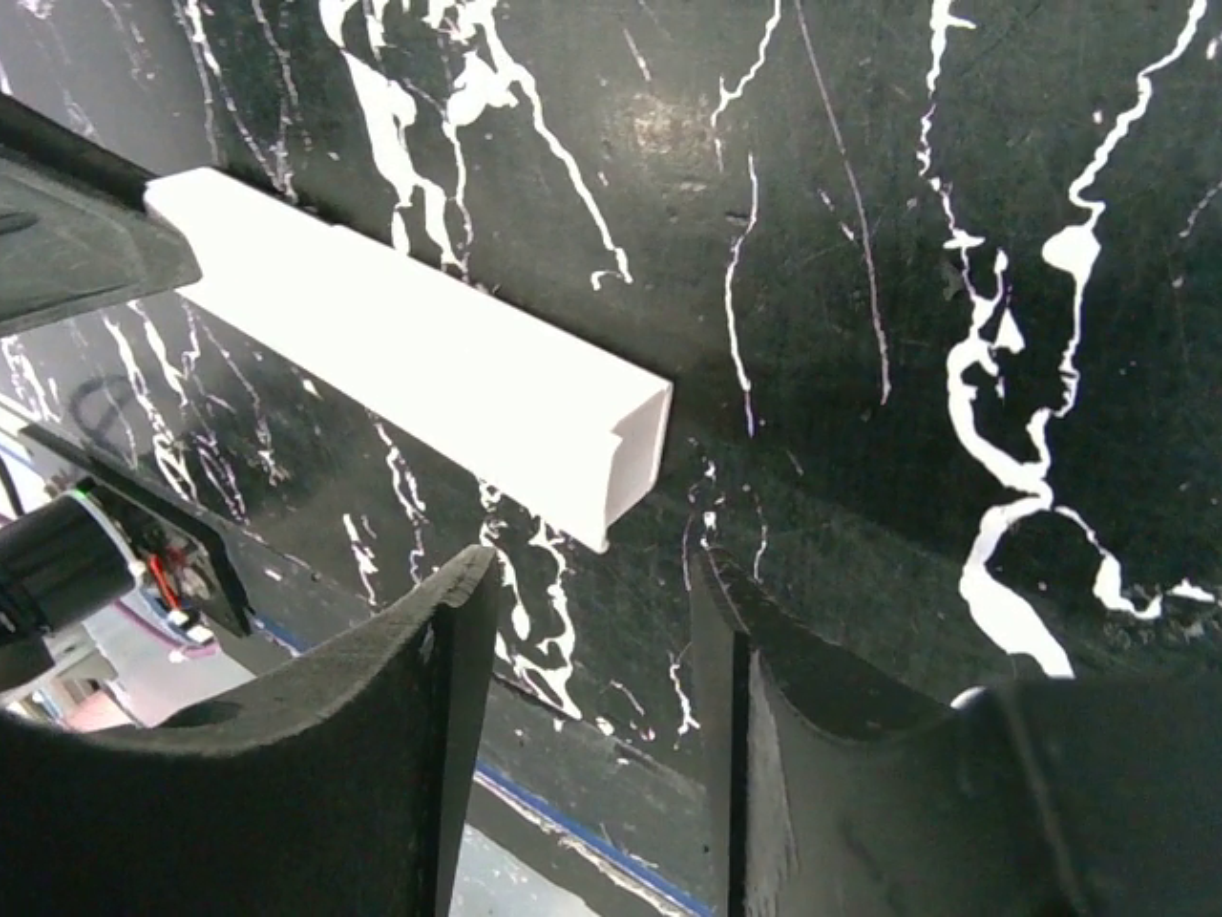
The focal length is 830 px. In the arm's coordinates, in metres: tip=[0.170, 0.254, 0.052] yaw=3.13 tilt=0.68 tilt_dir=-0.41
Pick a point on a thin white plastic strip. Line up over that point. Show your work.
Thin white plastic strip: at (516, 400)
Going straight down, the gripper lands at: (711, 457)
Gap right in the image ≈ -0.032 m
Gap up in the image ≈ 0.015 m
Image right, in the arm's axes = (cos(yaw), sin(yaw)) = (cos(3.13), sin(3.13)) = (-1.000, 0.012)
Image up, in the arm's axes = (-sin(yaw), cos(yaw)) = (-0.012, -1.000)
Move = gap right × image right + gap up × image up = -0.032 × (-1.000, 0.012) + 0.015 × (-0.012, -1.000) = (0.032, -0.015) m
Goal = tip + move = (0.170, 0.254) + (0.032, -0.015) = (0.202, 0.239) m
Length of the move = √(0.032² + (-0.015)²) = 0.035 m
Already lined up (within 0.02 m)? 0.035 ≥ 0.02, so no
